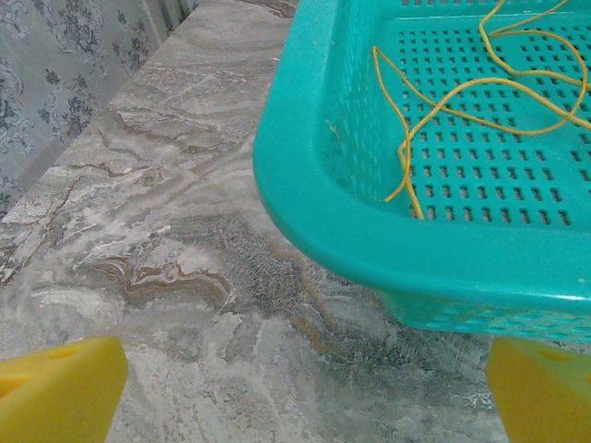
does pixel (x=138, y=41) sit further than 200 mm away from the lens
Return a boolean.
true
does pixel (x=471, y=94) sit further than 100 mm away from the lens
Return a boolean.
true
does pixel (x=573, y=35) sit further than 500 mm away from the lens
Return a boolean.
false
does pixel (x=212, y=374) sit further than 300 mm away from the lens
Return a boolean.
false
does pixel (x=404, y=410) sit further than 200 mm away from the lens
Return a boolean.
false
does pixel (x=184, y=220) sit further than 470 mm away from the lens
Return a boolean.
false
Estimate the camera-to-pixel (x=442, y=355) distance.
146 mm
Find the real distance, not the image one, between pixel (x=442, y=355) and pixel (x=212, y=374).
95 mm
